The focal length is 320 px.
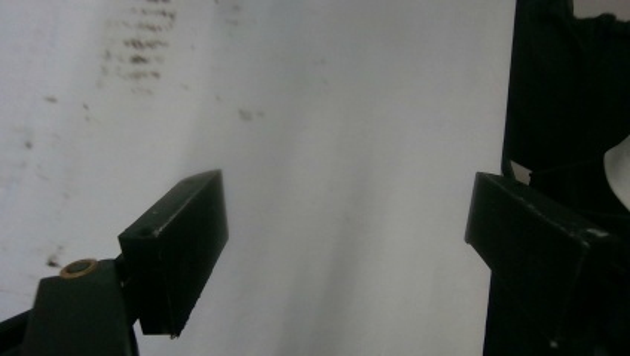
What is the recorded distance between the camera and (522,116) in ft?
1.12

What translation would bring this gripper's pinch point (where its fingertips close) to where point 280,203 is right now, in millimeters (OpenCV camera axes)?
(-31, 8, 83)

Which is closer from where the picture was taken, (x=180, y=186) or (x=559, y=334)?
(x=559, y=334)

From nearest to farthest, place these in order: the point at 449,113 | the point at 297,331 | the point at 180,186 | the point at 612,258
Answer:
1. the point at 612,258
2. the point at 180,186
3. the point at 297,331
4. the point at 449,113

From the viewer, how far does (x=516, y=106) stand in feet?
1.12

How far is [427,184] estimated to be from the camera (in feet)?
0.65

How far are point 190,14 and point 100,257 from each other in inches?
6.52

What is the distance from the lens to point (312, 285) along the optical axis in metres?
0.19

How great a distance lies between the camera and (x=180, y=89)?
0.21 meters

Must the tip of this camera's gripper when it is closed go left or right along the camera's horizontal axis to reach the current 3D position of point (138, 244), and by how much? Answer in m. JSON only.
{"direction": "left", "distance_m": 0.046}

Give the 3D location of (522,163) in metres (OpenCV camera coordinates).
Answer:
(0.237, -0.017, 0.367)

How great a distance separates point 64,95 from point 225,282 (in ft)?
0.52

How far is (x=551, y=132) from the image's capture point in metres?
0.34

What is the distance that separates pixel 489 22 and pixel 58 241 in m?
0.31

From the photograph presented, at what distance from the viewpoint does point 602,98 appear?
314mm

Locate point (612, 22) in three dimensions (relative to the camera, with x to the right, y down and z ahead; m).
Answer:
(0.305, -0.160, 0.330)

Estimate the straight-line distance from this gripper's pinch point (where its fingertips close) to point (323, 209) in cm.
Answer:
8.4

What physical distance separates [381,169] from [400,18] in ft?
0.34

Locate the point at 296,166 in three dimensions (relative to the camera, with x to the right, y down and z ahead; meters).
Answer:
(-0.012, -0.007, 0.200)

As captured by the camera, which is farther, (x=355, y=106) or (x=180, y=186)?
(x=355, y=106)

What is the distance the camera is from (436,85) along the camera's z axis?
8.22 inches

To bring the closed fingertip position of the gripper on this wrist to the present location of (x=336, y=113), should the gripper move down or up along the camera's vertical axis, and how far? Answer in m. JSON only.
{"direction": "up", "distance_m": 0.049}

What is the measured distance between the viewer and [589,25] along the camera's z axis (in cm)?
32.8

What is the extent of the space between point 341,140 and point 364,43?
6.8cm

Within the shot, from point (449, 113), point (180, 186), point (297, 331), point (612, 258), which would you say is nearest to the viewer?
point (612, 258)

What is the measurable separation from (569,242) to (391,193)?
0.13 m

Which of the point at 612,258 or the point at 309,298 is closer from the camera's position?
the point at 612,258
